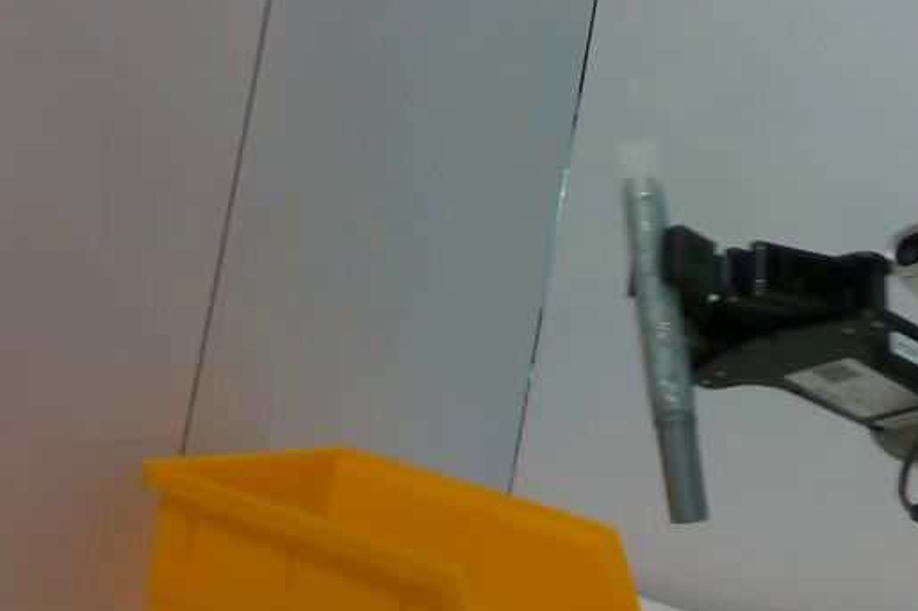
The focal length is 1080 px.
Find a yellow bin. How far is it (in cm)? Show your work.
Position in the image: (314, 549)
Opposite edges: (155, 548), (619, 548)
Size in pixels = 619 - 155 = 464 px
True size ≈ 21.8 cm
Depth = focal length * true size / size in pixels = 1080 * 21.8 / 464 = 50.7 cm
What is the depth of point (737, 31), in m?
0.93
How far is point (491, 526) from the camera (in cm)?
56.7
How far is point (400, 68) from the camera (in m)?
0.72
